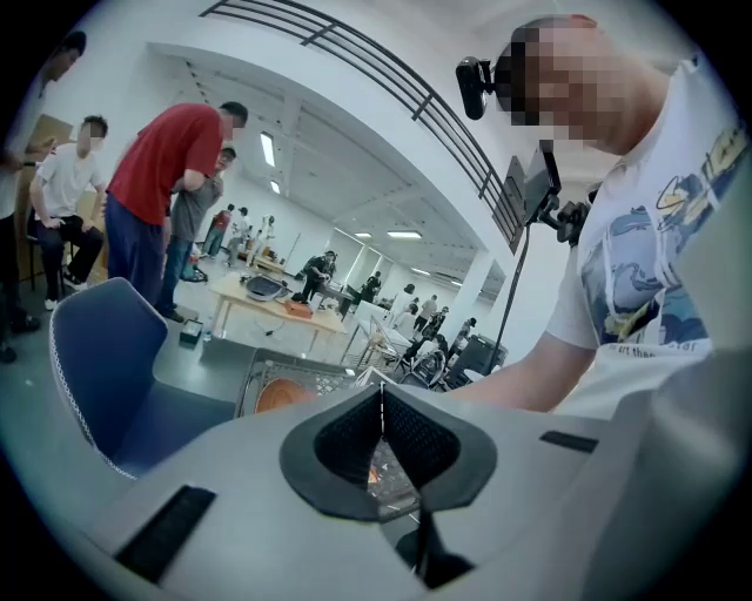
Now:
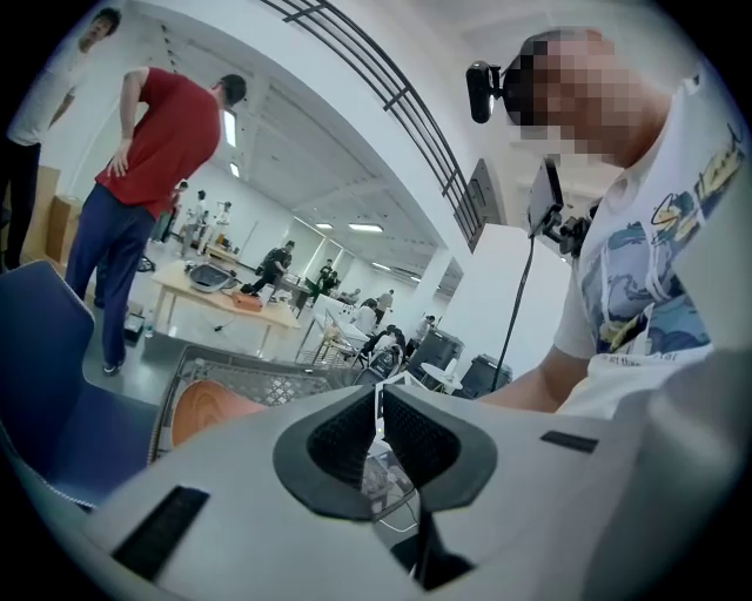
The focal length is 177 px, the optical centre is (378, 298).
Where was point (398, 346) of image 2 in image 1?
[441, 352]
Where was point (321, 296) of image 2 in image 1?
[363, 302]
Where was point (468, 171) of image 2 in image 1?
[502, 171]
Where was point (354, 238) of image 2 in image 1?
[392, 245]
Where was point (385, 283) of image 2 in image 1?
[426, 288]
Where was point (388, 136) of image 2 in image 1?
[420, 146]
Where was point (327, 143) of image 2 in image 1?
[361, 157]
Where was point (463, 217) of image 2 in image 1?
[502, 218]
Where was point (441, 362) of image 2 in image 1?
[483, 368]
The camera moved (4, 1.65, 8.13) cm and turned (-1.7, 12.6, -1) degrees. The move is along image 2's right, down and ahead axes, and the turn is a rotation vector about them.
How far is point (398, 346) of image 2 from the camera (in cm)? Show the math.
In image 1: (441, 352)
Lens distortion: small
Corrected for the turn = (441, 352) rotated by (1.7, -12.6, 1) degrees = (399, 344)
Disparity in y = 344 - 346 = -2 px, too small to triangulate
Depth by eye ~ 217.5 cm
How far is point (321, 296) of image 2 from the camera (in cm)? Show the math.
In image 1: (363, 302)
Lens distortion: small
Corrected for the turn = (363, 302) rotated by (1.7, -12.6, 1) degrees = (322, 296)
Disparity in x = 322 - 321 = 1 px, too small to triangulate
Depth by eye ~ 500.0 cm
